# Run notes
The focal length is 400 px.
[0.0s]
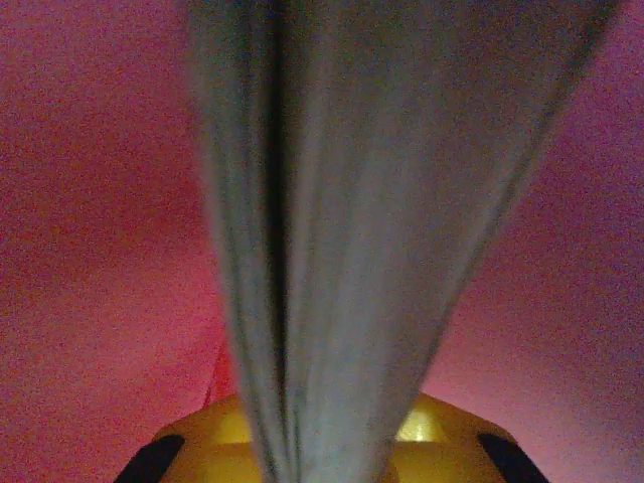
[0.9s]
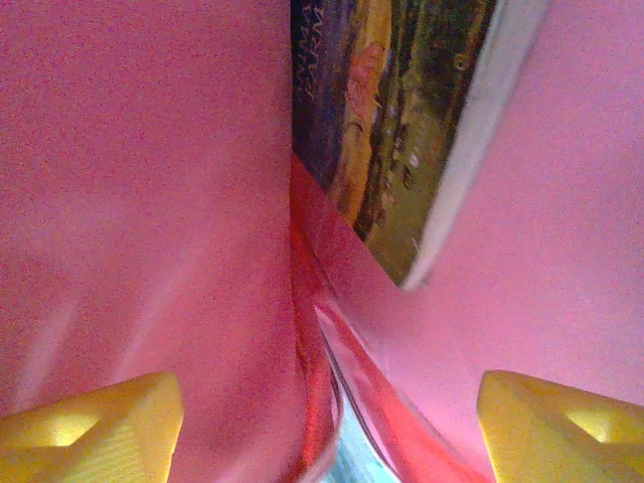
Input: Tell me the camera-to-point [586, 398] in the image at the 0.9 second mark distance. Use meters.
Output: 0.073
